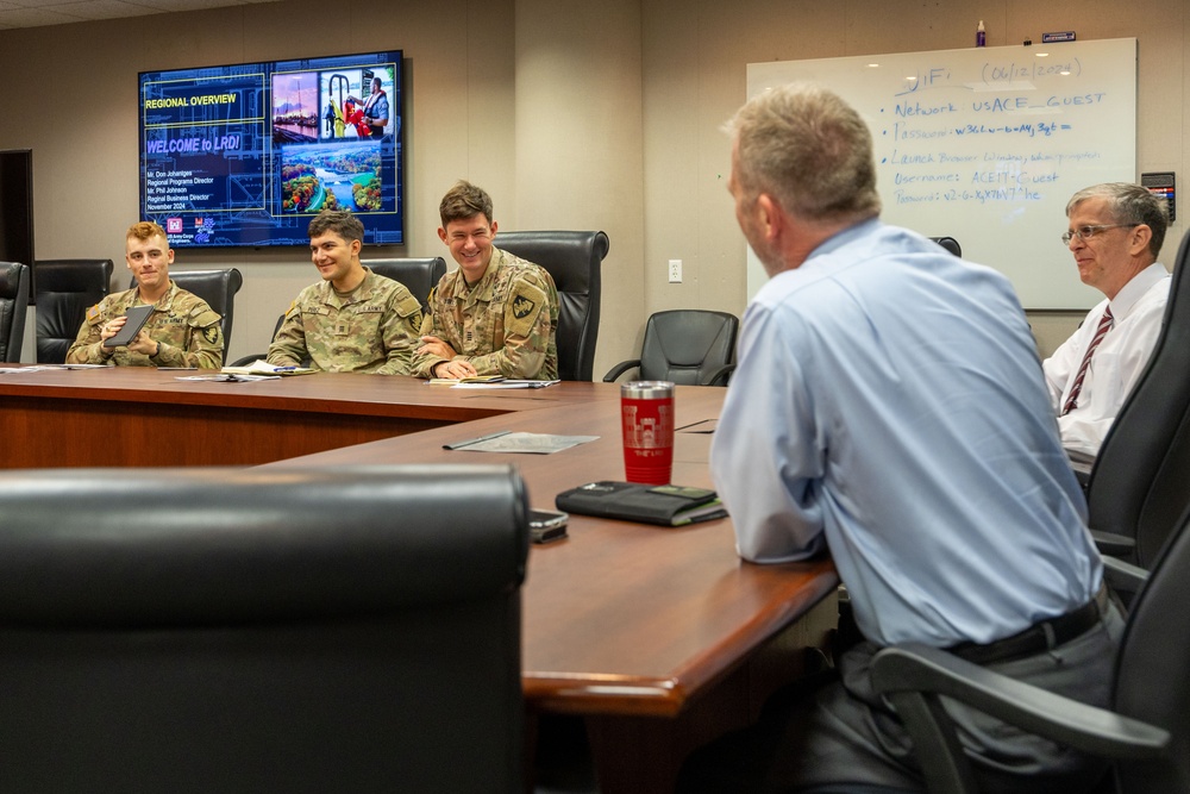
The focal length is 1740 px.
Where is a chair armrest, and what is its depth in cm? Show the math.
Pixel: (1015, 702)
Opposite edges: (875, 660), (1163, 750)
Size in pixels = sqrt((1163 - 875)**2 + (750 - 660)**2) = 302 px
Real size ~ 34.0 cm
Depth = focal length * real size / size in pixels = 1740 * 34.0 / 302 = 195.9 cm
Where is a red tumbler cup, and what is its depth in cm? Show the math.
Pixel: (647, 431)
Opposite edges: (646, 381), (651, 485)
Size in pixels = sqrt((651 - 646)**2 + (485 - 381)**2) = 104 px
Real size ~ 14.9 cm
Depth = focal length * real size / size in pixels = 1740 * 14.9 / 104 = 249.3 cm
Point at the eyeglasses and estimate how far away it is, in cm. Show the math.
Pixel: (1091, 231)
Opposite edges: (1062, 238), (1141, 224)
Size in pixels = sqrt((1141 - 1062)**2 + (238 - 224)**2) = 80 px
Real size ~ 17.1 cm
Depth = focal length * real size / size in pixels = 1740 * 17.1 / 80 = 371.9 cm
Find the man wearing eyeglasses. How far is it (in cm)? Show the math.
Pixel: (1119, 318)
Opposite edges: (1083, 451), (1131, 185)
Size in pixels = sqrt((1131 - 1083)**2 + (451 - 185)**2) = 270 px
Real size ~ 55.6 cm
Depth = focal length * real size / size in pixels = 1740 * 55.6 / 270 = 358.3 cm
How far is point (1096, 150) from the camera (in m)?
5.25
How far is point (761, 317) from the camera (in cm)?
212.1
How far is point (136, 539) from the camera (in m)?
1.62
